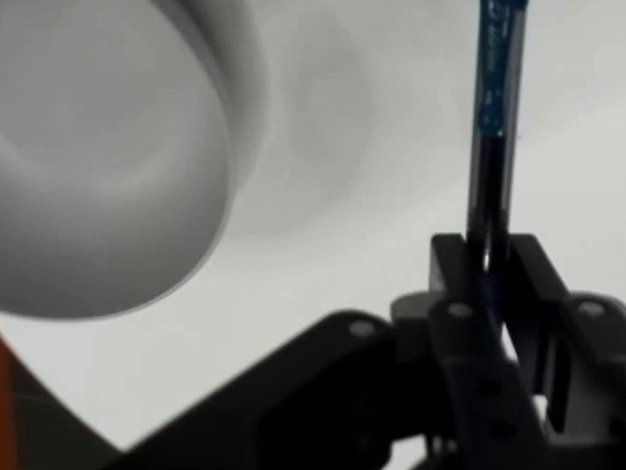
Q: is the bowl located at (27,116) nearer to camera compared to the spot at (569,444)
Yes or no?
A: no
